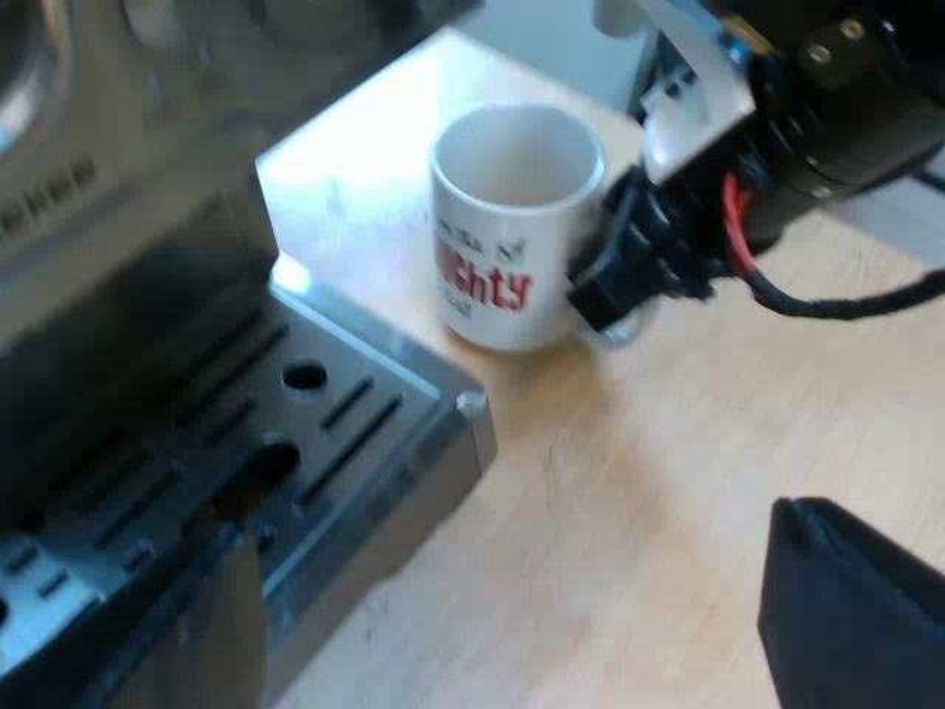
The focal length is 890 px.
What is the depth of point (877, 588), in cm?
9.1
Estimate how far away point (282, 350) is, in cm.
39.1
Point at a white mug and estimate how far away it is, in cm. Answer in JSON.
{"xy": [510, 222], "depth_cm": 38.4}
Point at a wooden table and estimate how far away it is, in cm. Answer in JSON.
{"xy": [665, 488], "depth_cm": 43.7}
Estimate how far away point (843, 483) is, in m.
0.449
